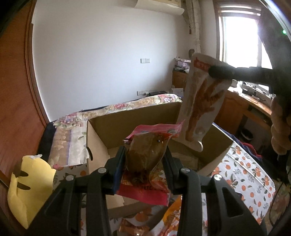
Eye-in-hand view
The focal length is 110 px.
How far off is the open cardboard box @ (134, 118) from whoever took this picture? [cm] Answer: 33.2 cm
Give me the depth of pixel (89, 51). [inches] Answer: 52.0 in
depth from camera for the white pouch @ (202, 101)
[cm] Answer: 15.8 cm
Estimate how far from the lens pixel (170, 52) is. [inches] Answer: 71.4 in
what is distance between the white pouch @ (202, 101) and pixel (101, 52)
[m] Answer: 1.788 m
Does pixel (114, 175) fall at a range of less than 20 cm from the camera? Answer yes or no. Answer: Yes
